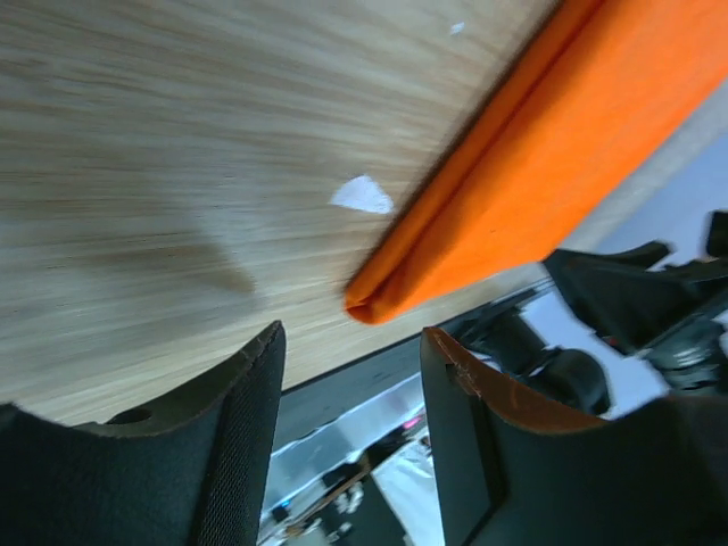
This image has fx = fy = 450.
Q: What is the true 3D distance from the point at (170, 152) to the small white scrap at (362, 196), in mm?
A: 64 mm
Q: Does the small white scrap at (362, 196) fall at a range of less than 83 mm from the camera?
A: no
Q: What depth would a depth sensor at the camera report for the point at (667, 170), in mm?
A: 526 mm
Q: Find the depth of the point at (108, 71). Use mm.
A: 63 mm
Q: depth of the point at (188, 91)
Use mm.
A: 74 mm
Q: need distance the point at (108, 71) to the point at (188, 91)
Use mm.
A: 13 mm
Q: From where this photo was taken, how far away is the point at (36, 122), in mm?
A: 63 mm
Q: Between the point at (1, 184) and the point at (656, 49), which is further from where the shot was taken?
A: the point at (656, 49)
